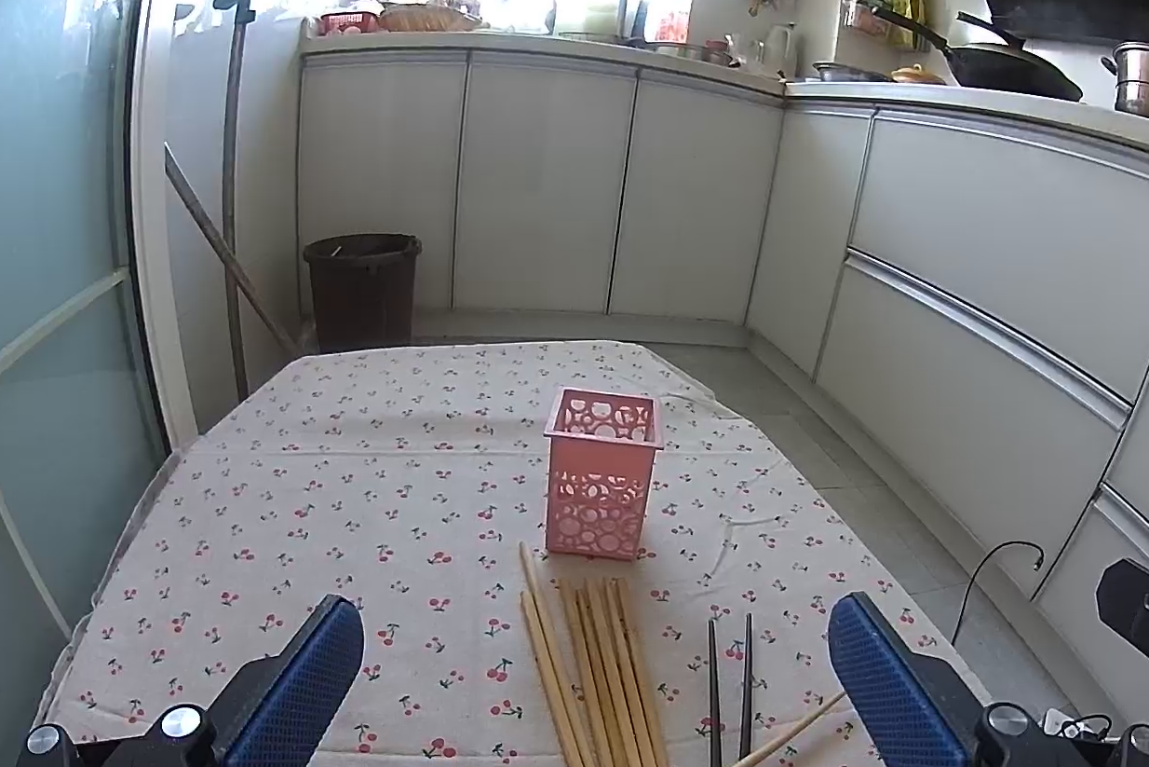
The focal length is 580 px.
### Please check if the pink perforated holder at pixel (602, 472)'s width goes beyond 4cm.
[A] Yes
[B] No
A

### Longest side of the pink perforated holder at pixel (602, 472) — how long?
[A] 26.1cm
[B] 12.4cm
B

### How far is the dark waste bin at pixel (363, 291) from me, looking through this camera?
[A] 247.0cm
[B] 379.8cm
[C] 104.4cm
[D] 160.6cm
C

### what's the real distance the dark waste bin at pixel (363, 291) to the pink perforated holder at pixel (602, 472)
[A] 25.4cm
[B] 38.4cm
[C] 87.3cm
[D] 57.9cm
C

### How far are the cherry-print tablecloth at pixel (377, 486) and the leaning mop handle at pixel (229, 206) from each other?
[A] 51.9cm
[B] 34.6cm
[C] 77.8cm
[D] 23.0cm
A

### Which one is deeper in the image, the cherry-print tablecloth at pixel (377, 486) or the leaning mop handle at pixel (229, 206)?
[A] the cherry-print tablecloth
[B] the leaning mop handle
B

